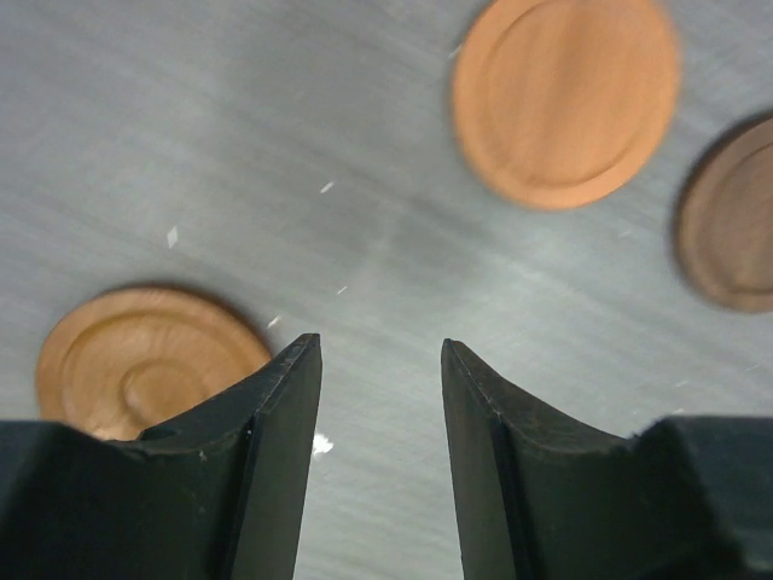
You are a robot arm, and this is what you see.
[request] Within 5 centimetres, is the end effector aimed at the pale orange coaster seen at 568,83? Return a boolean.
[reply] false
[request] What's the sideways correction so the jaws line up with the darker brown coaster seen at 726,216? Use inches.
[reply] About 5.9 inches to the right, I think.
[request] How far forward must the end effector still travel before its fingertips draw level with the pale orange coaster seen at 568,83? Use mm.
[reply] Approx. 98 millimetres.
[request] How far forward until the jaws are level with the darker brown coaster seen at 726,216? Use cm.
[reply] 7.4 centimetres from the fingertips.
